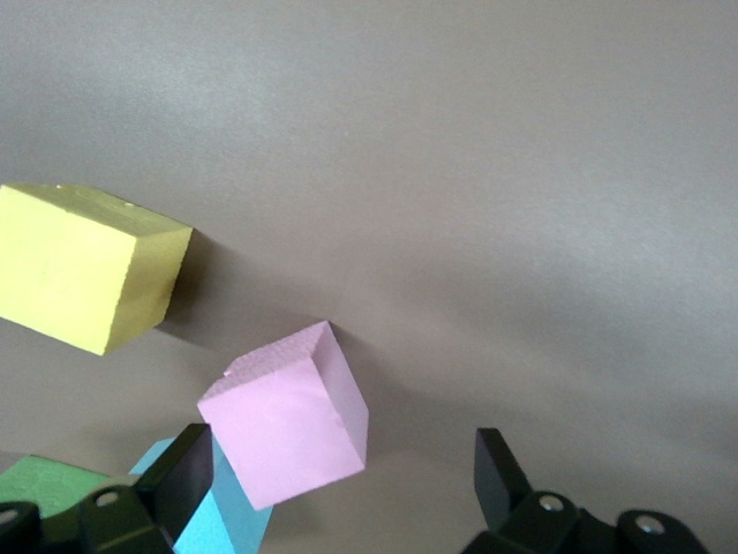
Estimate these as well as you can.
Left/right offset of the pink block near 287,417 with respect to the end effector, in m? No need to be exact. 0.03 m to the left.
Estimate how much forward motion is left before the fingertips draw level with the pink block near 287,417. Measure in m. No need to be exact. 0.04 m.
